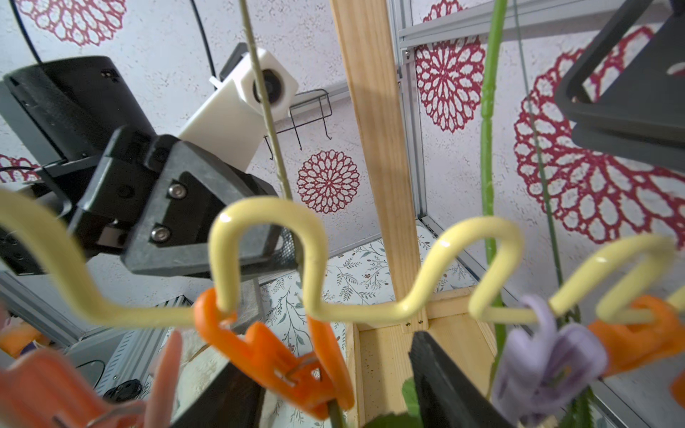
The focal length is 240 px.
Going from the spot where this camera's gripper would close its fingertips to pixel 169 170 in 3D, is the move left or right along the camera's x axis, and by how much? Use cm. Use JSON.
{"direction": "left", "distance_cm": 8.4}

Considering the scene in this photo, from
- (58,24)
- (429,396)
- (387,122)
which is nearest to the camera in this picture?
(429,396)

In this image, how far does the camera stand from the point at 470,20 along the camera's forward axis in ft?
1.064

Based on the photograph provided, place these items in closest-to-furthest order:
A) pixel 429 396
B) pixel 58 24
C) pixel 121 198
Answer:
1. pixel 429 396
2. pixel 121 198
3. pixel 58 24

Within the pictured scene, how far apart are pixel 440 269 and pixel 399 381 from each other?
38.9cm

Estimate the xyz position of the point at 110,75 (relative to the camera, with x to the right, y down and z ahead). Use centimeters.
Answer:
(-14.2, -7.7, 14.8)

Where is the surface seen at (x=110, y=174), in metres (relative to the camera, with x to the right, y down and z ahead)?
(-0.107, -0.015, 0.111)

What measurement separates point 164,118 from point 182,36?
15.4cm

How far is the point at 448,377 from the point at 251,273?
80 millimetres

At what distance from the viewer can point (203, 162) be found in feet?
0.363

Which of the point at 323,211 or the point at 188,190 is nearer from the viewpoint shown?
the point at 188,190

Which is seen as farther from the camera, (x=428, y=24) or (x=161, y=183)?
(x=428, y=24)

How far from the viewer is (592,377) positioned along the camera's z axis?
8.8 cm

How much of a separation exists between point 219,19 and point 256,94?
445mm

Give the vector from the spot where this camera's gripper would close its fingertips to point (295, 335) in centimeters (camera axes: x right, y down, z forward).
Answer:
(-9.1, 19.2, 39.7)

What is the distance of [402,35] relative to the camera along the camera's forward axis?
0.491 meters

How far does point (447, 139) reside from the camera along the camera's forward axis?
50.9cm

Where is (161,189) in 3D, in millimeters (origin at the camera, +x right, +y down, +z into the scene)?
(-87, -9, 116)

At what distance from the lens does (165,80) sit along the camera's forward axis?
470 millimetres

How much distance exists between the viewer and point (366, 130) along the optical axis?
25.6 cm

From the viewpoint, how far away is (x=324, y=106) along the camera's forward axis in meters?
0.535

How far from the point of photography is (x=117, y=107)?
0.151m

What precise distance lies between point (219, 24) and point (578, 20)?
53.4 cm

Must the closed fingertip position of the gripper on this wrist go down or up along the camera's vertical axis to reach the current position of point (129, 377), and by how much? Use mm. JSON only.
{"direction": "down", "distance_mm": 289}

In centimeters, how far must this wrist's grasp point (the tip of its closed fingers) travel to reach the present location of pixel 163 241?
9.4

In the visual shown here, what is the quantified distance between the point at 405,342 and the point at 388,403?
0.303ft

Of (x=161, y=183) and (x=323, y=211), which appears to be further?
(x=323, y=211)
